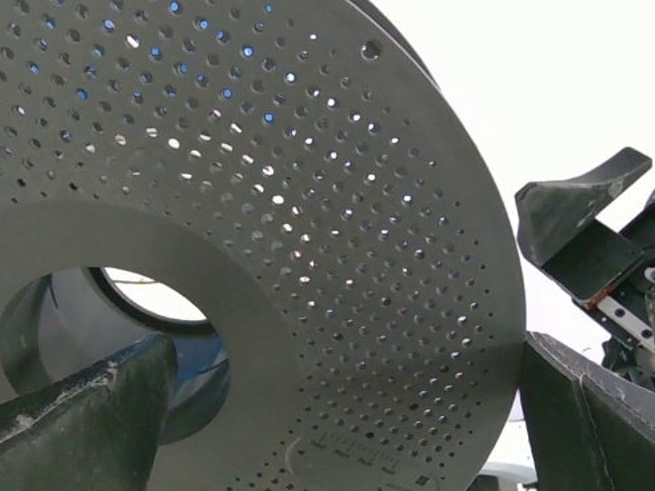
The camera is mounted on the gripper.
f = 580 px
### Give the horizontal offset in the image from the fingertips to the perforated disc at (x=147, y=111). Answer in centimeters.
Close to 3.7 cm to the left.

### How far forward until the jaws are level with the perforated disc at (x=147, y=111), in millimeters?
About 15 mm along the axis.

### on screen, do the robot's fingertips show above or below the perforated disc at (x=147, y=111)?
The robot's fingertips appear below the perforated disc at (x=147, y=111) in the picture.

